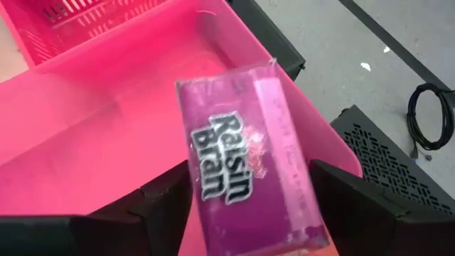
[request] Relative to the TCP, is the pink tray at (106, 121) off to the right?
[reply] No.
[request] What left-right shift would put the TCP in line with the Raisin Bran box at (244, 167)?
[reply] Left by 0.5 cm.
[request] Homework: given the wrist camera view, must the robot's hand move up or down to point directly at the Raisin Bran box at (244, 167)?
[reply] Up.
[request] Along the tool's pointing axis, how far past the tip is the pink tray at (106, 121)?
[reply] About 10.6 cm.
